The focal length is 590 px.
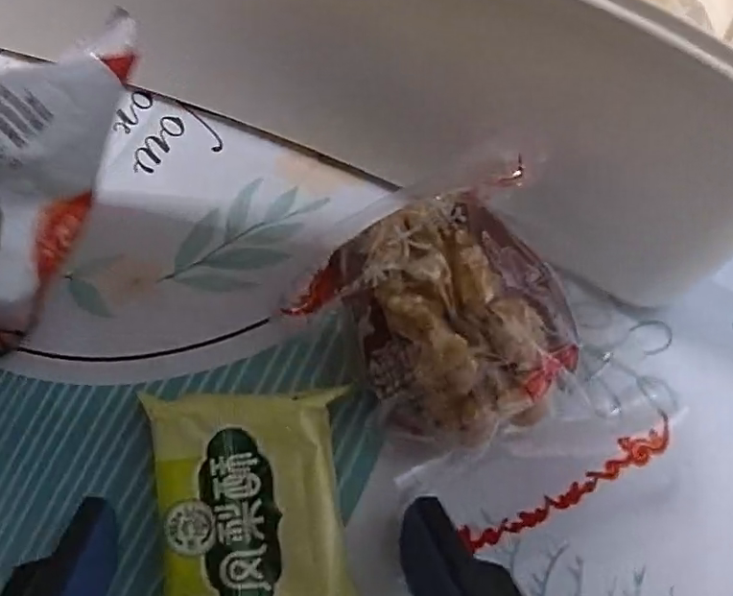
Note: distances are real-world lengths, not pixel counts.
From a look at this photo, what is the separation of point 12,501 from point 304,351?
0.087m

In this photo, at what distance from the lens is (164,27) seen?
153 millimetres

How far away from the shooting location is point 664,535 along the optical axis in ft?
0.426

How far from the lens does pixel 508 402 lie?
0.377ft

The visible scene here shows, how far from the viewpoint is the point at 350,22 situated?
122 mm

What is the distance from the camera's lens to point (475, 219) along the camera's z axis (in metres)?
0.130

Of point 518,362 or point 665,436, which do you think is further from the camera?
point 665,436

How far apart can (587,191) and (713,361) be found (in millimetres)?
71

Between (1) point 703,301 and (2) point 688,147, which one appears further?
(1) point 703,301

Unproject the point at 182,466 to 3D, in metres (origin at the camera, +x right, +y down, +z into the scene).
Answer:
(-0.039, 0.036, 0.117)

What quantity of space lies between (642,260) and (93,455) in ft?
0.481

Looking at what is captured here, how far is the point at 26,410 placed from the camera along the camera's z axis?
0.447ft

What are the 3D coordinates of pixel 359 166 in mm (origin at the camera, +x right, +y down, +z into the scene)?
(-1, -39, 172)

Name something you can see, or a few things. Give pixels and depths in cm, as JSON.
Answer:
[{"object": "green snack packet", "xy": [257, 539], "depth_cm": 11.1}]

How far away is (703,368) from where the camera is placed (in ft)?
0.500

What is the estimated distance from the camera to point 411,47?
0.120 metres

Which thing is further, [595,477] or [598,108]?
[595,477]
